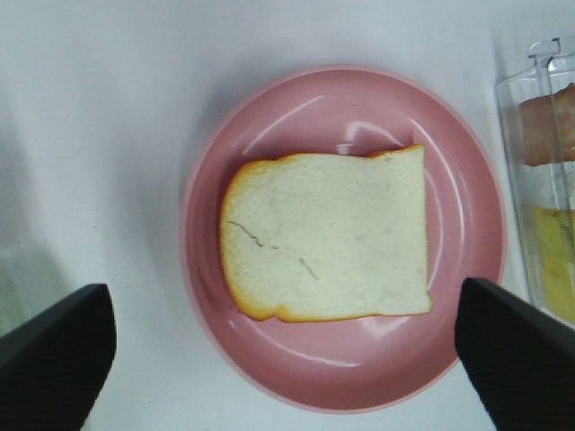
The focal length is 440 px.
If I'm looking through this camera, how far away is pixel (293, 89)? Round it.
around 26 centimetres
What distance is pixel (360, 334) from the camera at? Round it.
around 29 centimetres
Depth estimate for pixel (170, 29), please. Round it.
around 26 centimetres
